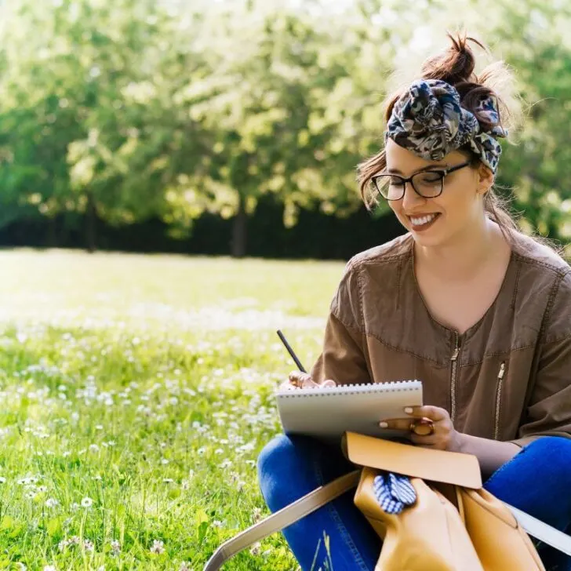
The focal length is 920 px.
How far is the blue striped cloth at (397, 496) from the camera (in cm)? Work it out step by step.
Endpoints: (374, 493), (416, 493)
Physical size ≈ 10.0 cm
Size in pixels = 416 - 374 = 42 px
Depth = focal length · physical size / size in pixels = 920 · 10.0 / 42 = 219.0 cm
